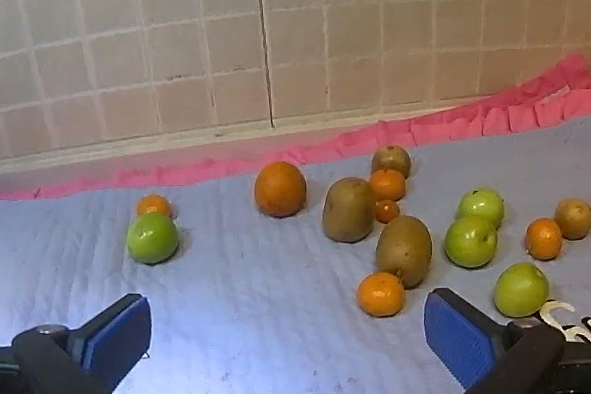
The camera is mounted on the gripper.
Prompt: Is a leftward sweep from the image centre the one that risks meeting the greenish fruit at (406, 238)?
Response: no

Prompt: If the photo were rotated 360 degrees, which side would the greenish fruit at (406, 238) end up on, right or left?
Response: right

